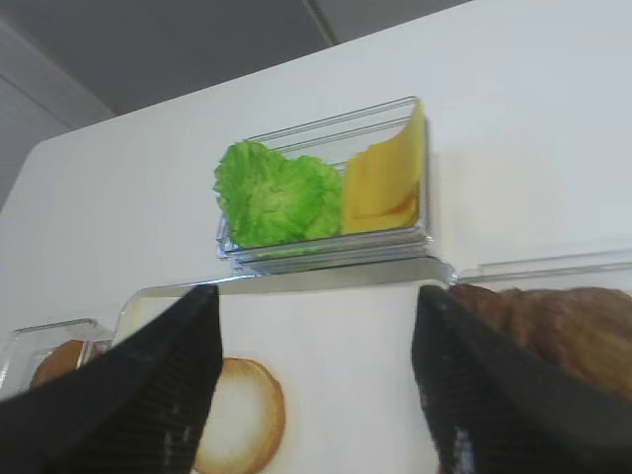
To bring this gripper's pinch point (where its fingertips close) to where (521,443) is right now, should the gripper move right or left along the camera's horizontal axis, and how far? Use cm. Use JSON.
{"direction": "right", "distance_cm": 3.1}

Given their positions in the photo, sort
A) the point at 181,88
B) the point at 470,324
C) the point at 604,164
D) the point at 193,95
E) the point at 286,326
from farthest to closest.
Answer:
the point at 181,88, the point at 193,95, the point at 286,326, the point at 604,164, the point at 470,324

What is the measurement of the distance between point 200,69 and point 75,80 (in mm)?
364

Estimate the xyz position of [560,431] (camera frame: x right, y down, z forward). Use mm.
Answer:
(30, 26, 61)

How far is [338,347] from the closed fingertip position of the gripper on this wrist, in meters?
0.31

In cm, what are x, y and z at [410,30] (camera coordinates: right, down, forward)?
(11.0, -23.1, 58.4)

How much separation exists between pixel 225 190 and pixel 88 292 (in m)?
0.29

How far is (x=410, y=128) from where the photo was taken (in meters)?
0.42

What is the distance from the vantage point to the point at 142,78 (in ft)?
4.01

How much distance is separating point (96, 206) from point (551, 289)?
0.62m

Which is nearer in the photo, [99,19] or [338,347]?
[338,347]

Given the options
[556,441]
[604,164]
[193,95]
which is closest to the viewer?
[556,441]

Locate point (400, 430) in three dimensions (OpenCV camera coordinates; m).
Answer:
(0.061, 0.154, 0.360)

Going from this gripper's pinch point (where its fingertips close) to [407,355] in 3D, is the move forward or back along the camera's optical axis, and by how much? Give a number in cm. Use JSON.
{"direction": "forward", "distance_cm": 26.3}

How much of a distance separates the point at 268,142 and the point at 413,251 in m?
0.20

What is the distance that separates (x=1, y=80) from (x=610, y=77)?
1207mm

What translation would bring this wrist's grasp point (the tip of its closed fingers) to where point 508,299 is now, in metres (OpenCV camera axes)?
(0.122, 0.025, 0.190)

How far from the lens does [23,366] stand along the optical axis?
0.60 meters

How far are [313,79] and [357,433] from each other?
1.409ft

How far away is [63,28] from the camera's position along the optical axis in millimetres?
1119

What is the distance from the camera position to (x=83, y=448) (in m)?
0.06

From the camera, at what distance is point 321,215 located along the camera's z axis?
0.46 m

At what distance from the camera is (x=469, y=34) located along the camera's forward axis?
1.750 feet

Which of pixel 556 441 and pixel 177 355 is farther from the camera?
pixel 177 355

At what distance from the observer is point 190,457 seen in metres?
0.11

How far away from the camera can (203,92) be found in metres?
0.73

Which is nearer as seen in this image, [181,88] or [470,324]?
[470,324]
